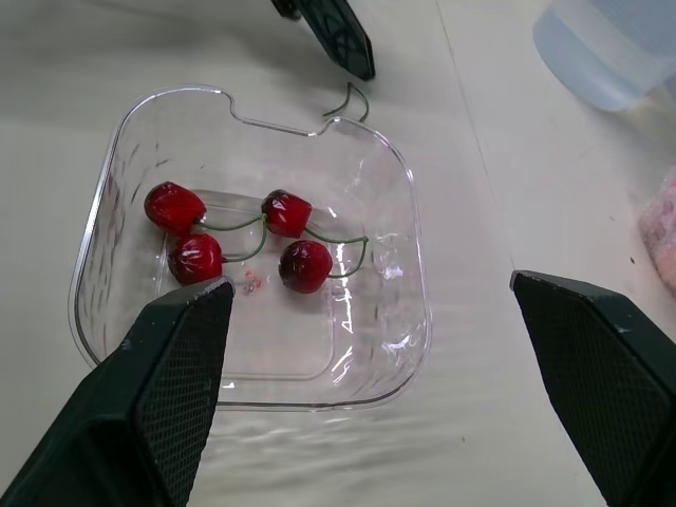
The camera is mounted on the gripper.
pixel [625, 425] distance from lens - 6.4cm.
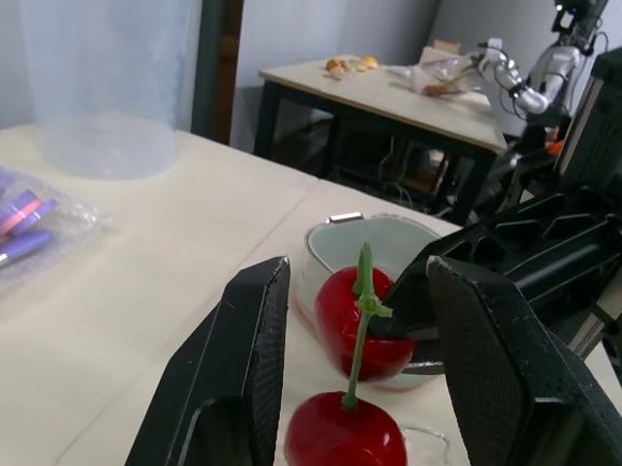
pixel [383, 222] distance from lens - 44.3cm.
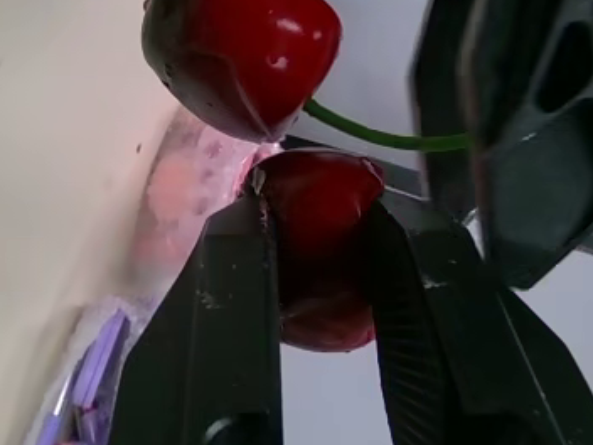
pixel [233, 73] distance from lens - 9.2cm.
